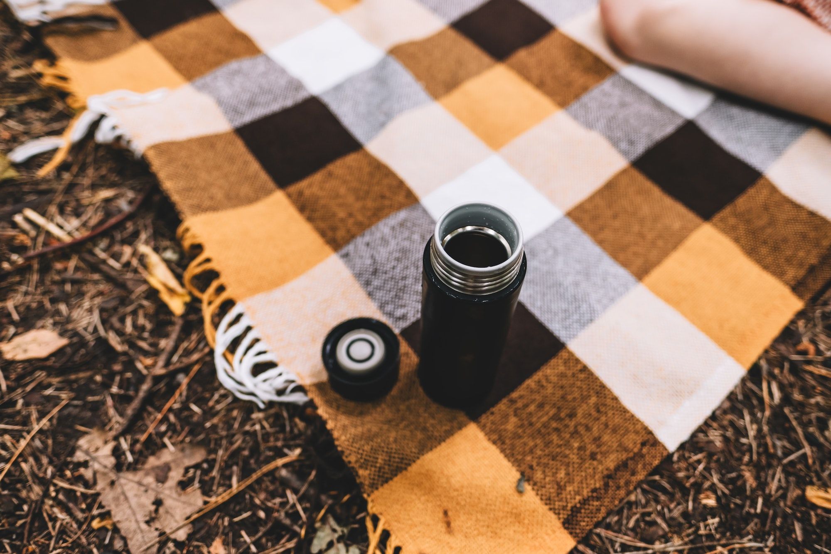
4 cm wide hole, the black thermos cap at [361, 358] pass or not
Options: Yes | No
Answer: No
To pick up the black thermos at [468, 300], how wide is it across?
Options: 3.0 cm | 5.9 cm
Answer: 5.9 cm
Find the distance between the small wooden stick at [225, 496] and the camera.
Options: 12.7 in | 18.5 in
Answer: 18.5 in
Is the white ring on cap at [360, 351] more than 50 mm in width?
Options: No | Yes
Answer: No
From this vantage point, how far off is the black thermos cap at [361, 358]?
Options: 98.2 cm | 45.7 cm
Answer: 45.7 cm
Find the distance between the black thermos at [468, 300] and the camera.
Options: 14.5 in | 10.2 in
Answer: 14.5 in
